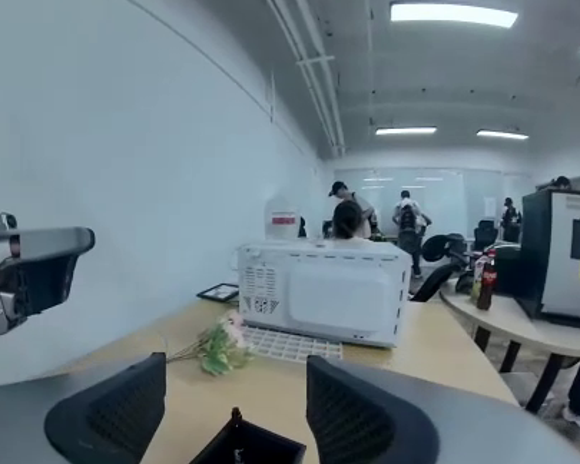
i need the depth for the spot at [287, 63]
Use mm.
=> Depth: 2992 mm.
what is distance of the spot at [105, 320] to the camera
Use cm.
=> The depth is 52.5 cm.
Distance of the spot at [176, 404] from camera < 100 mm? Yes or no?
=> No.
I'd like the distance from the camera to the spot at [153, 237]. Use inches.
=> About 30.4 in.
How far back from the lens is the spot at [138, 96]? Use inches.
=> Maybe 26.5 in.
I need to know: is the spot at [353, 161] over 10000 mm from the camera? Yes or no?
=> No.
